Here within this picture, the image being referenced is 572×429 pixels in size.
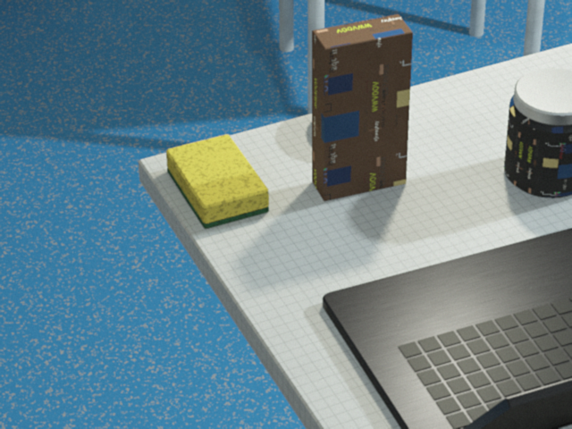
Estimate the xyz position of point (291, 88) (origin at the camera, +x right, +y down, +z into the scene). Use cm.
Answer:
(1.1, -24.0, 324.0)

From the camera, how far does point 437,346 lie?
1.500 m

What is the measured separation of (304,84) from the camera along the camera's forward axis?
3.249 meters

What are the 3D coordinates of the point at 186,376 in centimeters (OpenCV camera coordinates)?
(-15.2, 24.8, 260.7)

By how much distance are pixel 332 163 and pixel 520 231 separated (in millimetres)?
194

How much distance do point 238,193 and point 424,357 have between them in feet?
0.909

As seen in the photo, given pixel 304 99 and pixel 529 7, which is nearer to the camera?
pixel 529 7

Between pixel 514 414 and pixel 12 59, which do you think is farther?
pixel 12 59

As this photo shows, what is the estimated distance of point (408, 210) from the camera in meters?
1.677

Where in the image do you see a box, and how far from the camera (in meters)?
(360, 106), 1.634 meters

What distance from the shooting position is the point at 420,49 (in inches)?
131.69

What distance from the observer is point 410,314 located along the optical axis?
153.6 cm

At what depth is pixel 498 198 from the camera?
5.548ft

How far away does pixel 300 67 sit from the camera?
329.7 centimetres

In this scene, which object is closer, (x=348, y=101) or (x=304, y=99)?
(x=348, y=101)

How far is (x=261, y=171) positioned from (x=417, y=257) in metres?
0.206

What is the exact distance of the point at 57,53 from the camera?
3345 millimetres
